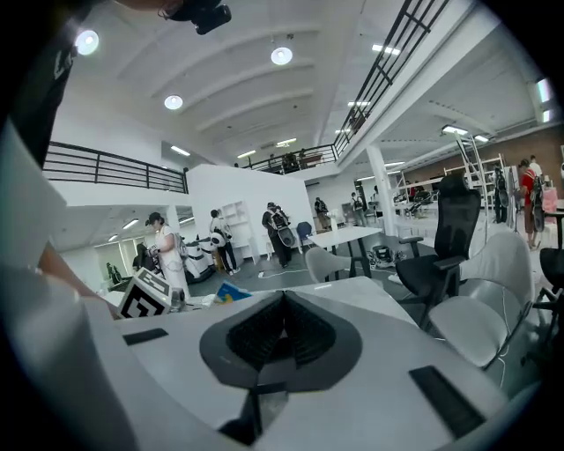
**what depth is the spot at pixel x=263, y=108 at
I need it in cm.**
497.3 centimeters

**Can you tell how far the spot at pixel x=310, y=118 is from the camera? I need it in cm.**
605.6 centimeters

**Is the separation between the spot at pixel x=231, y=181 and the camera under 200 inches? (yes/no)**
yes

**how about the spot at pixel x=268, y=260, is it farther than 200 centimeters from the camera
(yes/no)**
yes

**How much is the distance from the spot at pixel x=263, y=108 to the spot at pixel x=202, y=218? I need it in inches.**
221.4 inches

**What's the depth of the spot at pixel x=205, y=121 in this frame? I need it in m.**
4.840 meters

